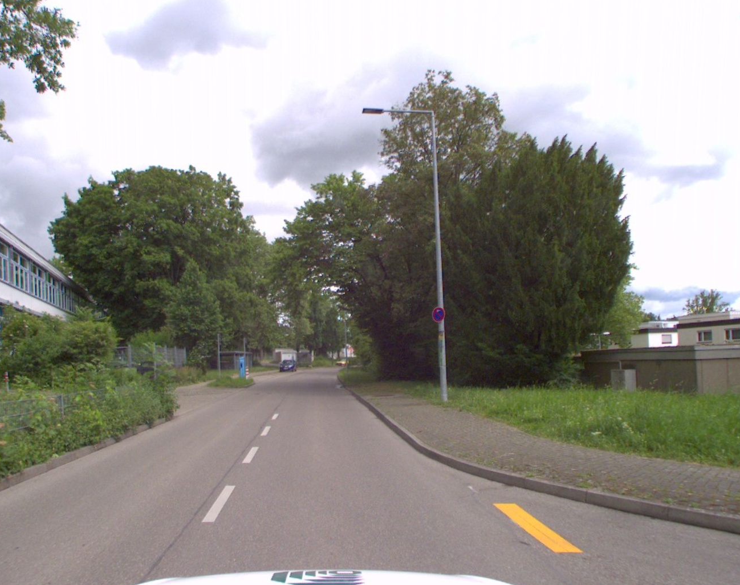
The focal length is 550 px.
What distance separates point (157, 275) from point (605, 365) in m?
42.5

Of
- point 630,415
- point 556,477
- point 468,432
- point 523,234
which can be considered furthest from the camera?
point 523,234

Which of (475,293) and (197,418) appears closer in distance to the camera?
(197,418)

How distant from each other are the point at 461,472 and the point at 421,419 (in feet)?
15.6

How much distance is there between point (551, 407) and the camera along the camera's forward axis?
36.2ft

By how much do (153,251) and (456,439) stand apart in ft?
144

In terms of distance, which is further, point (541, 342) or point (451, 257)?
point (451, 257)

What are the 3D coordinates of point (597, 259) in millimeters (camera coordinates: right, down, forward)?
(6623, -879, 17484)

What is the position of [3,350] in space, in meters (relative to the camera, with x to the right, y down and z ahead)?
(-17.91, 2.72, 25.00)

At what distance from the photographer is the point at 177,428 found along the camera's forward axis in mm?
12081

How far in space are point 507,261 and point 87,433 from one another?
13.2 m

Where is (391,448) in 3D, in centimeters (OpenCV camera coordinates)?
(34, 268, 946)

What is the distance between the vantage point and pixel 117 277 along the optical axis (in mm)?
49303

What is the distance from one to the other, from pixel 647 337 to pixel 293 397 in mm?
72931

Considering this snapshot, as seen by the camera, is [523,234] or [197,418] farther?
[523,234]

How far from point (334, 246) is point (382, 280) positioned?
10.3 feet

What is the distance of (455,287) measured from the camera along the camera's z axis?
1988cm

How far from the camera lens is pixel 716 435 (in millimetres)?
7890

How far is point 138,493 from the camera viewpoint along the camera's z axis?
19.8ft

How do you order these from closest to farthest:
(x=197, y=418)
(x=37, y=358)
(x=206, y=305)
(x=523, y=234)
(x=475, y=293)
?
1. (x=197, y=418)
2. (x=523, y=234)
3. (x=475, y=293)
4. (x=37, y=358)
5. (x=206, y=305)

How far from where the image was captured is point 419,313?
1189 inches

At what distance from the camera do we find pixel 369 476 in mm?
7101

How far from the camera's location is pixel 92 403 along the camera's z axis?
959 cm
